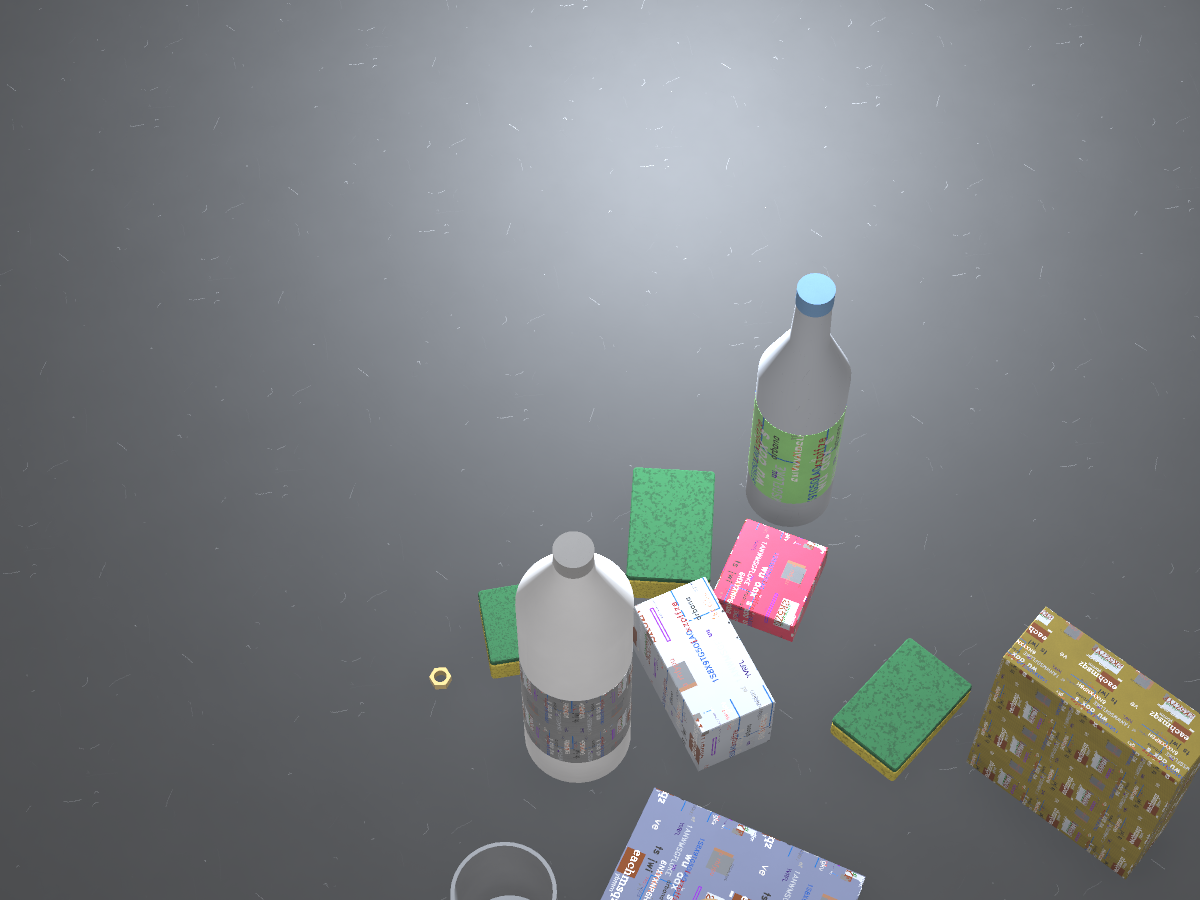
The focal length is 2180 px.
the sponge at (x=669, y=529) z distance from camera ... 187 cm
the bottle at (x=575, y=660) z distance from camera ... 160 cm
the point at (x=639, y=7) z distance from camera ... 224 cm
the point at (x=674, y=501) z distance from camera ... 189 cm
the box at (x=1087, y=742) z distance from camera ... 163 cm
